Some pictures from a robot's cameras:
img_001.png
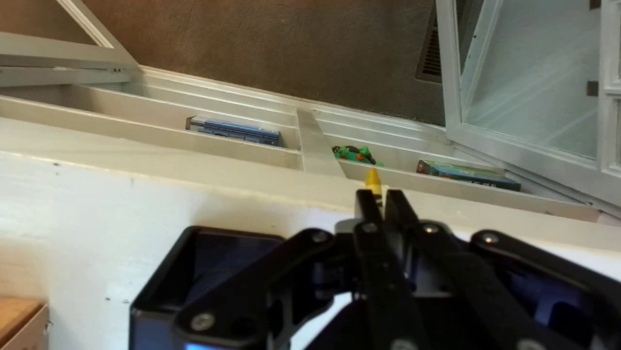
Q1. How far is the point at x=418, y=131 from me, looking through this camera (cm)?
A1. 120.0 cm.

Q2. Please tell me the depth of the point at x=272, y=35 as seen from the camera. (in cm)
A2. 115.0 cm.

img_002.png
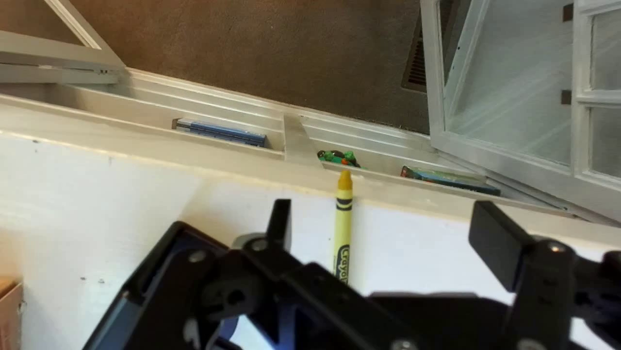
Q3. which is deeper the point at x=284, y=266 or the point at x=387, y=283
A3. The point at x=387, y=283.

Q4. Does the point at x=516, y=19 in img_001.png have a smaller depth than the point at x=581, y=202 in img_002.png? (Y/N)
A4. N.

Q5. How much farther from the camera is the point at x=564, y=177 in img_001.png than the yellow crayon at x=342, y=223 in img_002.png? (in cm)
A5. 48.3 cm.

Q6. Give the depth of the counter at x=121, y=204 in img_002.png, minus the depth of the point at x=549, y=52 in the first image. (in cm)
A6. -63.4 cm.

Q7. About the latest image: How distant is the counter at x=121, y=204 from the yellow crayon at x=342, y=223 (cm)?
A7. 11.5 cm.

